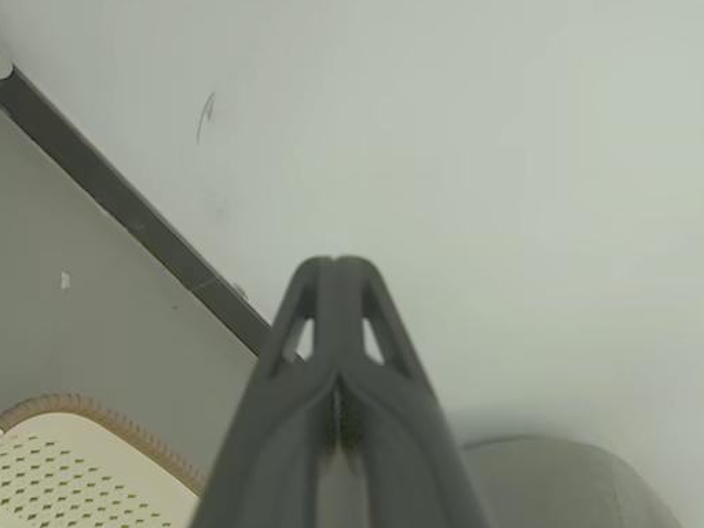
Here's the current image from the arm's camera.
In the actual world, the surface at x=39, y=3 is how far from the surface at x=464, y=268? Answer in a sentence. The segment joining the surface at x=39, y=3 and the surface at x=464, y=268 has a length of 49.5 cm.
In the actual world, the surface at x=362, y=40 is how far from the surface at x=557, y=131? Answer in a sentence. The segment joining the surface at x=362, y=40 and the surface at x=557, y=131 has a length of 19.8 cm.
In the actual world, the surface at x=470, y=164 is how far from the surface at x=667, y=94? Answer in a sentence. The segment joining the surface at x=470, y=164 and the surface at x=667, y=94 has a length of 18.4 cm.
